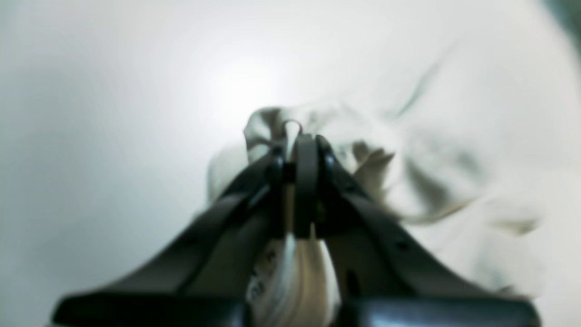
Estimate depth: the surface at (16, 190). 13.3 cm
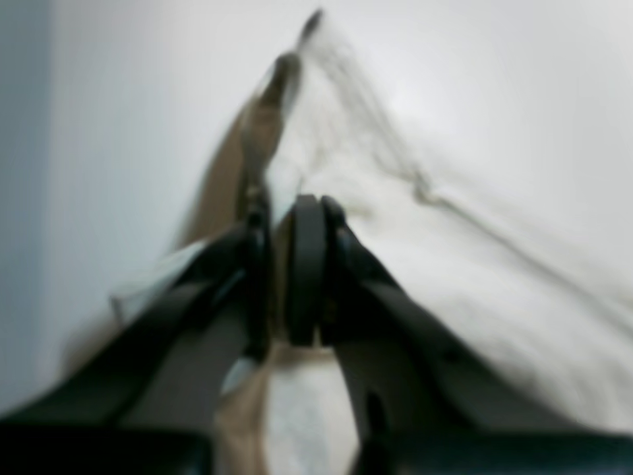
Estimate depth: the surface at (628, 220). 20.9 cm
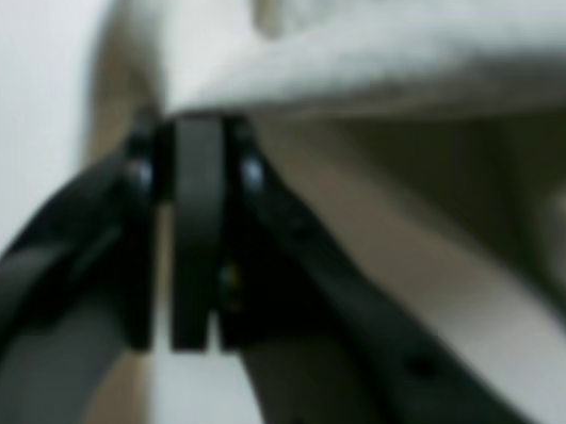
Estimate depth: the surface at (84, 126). 13.9 cm
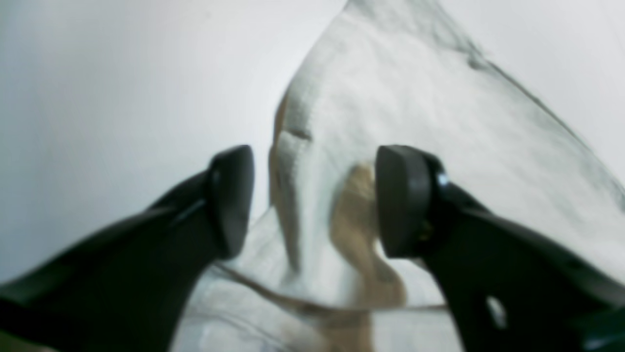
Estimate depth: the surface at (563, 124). 16.6 cm
